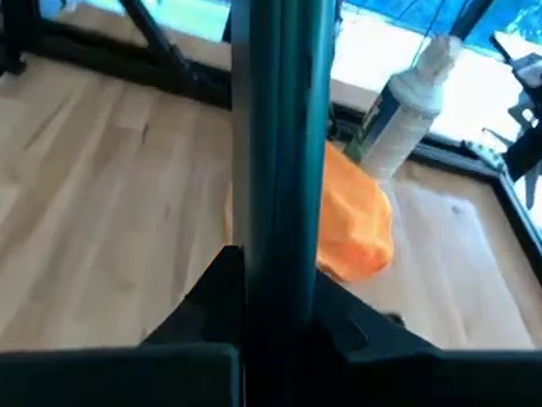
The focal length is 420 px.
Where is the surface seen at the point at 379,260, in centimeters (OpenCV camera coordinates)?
(11.4, 6.1, 45.9)

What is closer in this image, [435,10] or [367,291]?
[367,291]

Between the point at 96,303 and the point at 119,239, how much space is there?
0.070 metres

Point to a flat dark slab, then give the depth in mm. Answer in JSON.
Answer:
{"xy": [281, 132], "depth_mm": 63}

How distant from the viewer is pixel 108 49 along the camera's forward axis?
0.571 m

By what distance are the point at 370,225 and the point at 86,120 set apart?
35.5 cm

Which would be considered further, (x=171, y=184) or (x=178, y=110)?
(x=178, y=110)

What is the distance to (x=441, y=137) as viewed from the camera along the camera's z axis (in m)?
0.711

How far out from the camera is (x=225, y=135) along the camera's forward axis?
556 millimetres

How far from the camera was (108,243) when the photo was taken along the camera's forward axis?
38.5 cm

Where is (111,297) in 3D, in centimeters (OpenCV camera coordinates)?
(-14.0, 8.2, 35.2)

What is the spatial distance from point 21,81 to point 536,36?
419.0cm

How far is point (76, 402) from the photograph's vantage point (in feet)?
0.116

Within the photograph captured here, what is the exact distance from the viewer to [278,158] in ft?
0.211

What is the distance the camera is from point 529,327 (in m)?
0.516

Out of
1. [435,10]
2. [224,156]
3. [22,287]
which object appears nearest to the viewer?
[22,287]

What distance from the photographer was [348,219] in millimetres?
460

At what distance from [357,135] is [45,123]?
36.5 cm
